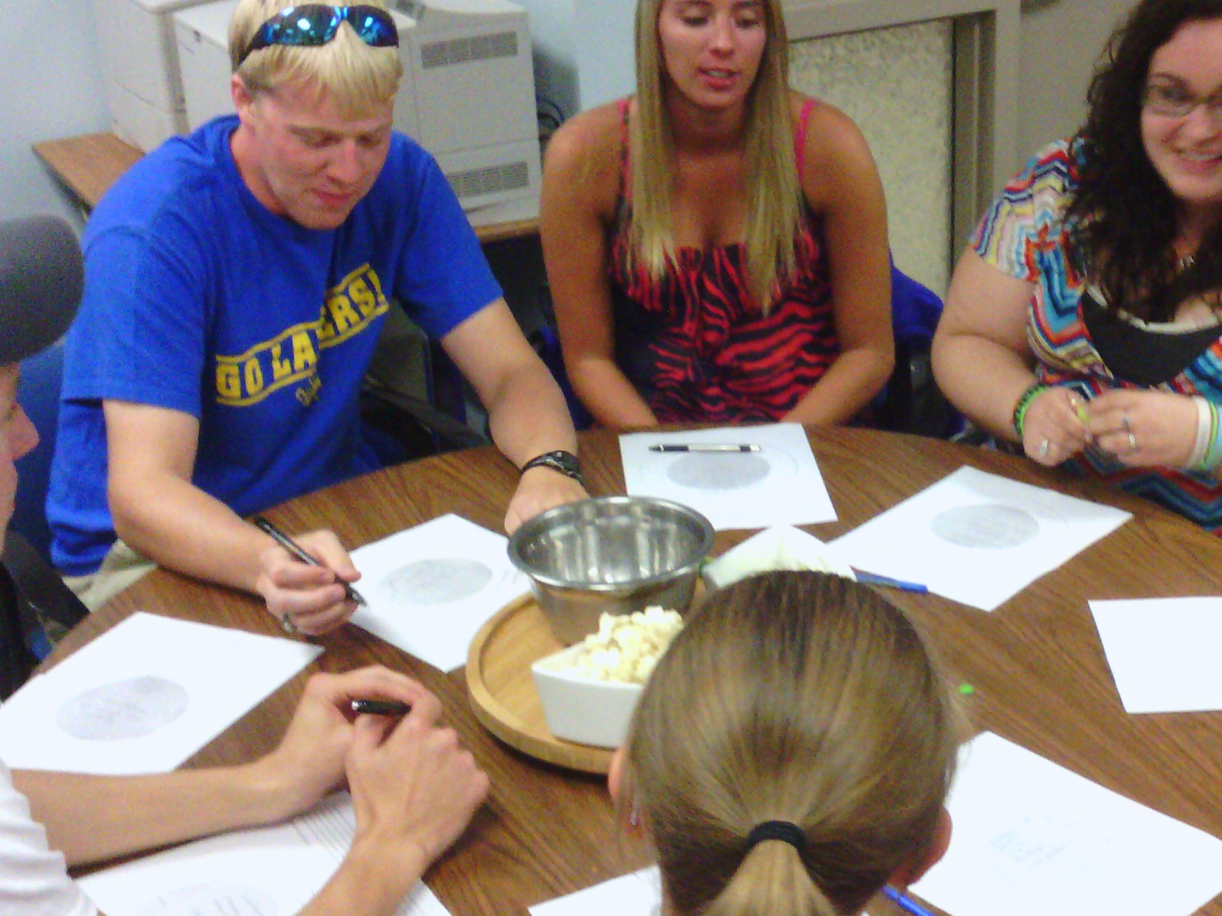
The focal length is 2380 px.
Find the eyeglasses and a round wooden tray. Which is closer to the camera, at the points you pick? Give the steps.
Eyeglasses: at (325, 27), depth ≈ 248.4 cm
Round wooden tray: at (520, 689), depth ≈ 211.2 cm
Comparison: 211.2 < 248.4
Answer: round wooden tray
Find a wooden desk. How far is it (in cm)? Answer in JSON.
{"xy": [1009, 698], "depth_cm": 211.0}
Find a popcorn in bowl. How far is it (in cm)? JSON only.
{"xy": [622, 646], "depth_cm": 200.8}
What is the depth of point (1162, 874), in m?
1.881
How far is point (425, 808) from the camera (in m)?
1.917
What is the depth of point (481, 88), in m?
3.380
